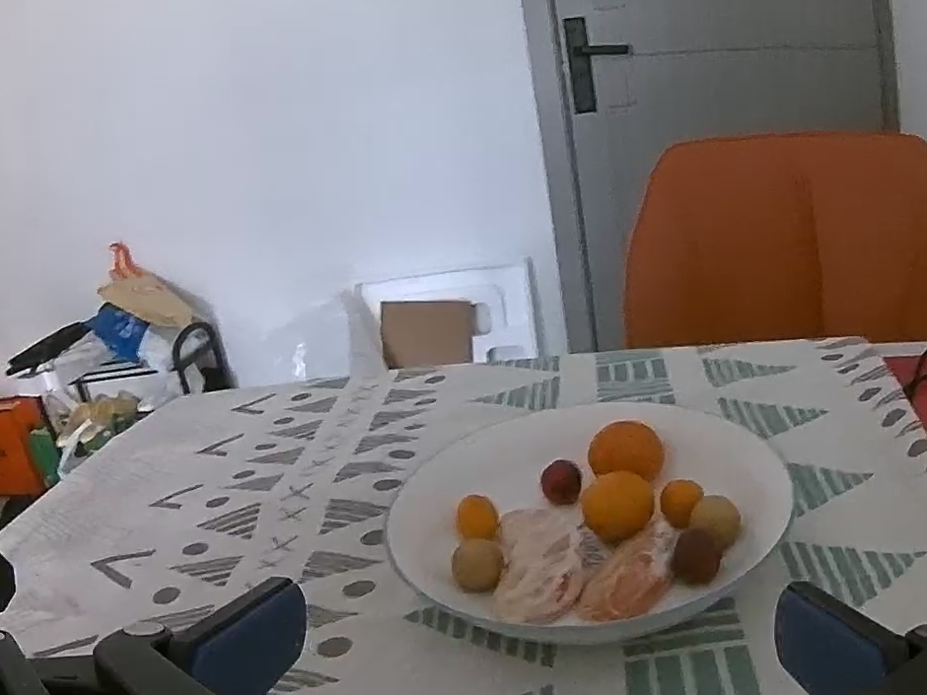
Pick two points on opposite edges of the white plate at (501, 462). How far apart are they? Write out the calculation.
True span ≈ 20.1 cm
Edge pixels: (387, 522), (788, 522)
Span in the image = 788 - 387 = 401 px
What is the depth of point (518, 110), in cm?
169.2
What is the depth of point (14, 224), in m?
1.94
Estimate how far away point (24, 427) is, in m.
2.07
